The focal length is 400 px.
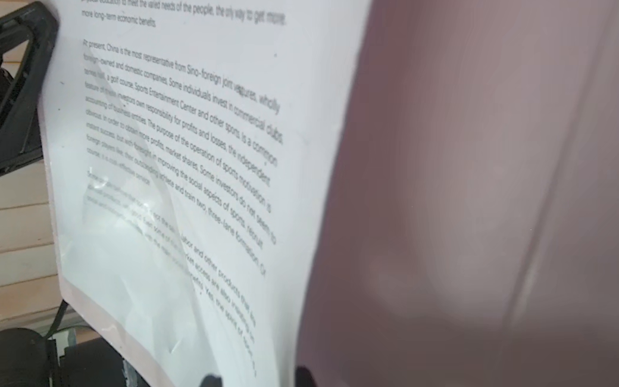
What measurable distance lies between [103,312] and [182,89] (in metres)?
0.152

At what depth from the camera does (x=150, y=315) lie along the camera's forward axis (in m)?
0.183

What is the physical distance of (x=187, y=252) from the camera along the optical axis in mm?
147

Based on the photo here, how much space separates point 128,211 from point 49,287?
61.7 centimetres

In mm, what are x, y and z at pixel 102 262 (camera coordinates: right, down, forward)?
(-112, 35, 203)

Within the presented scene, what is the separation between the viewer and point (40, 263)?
2.010ft

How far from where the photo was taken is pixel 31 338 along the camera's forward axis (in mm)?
331

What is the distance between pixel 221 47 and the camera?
3.97 inches

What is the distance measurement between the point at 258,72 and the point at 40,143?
0.625ft

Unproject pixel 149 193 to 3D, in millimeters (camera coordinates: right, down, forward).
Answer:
(-68, 0, 159)

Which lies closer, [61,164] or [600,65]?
[600,65]

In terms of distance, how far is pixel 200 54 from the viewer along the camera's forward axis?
11.0cm

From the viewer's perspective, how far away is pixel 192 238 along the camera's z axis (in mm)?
142

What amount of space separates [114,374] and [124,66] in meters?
0.299

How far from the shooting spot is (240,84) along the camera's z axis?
0.321 ft

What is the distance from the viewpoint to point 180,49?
117 mm

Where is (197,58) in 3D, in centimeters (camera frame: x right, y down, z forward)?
(-3.3, -3.7, 11.1)

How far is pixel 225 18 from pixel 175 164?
0.193ft

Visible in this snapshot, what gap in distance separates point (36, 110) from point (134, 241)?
0.326 ft
